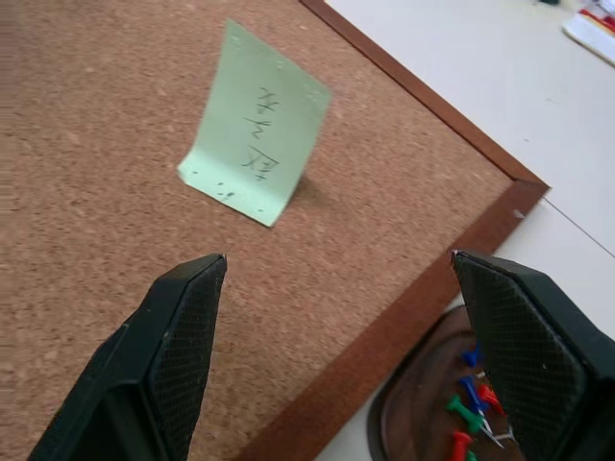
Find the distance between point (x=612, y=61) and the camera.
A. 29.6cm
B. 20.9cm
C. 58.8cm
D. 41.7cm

D

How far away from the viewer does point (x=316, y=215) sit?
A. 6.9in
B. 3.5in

A

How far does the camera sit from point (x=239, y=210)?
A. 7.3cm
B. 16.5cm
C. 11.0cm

B

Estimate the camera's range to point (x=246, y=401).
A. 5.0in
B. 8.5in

A

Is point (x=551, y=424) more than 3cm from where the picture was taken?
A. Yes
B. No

A

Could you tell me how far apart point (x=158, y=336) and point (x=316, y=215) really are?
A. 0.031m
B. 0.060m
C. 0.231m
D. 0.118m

D

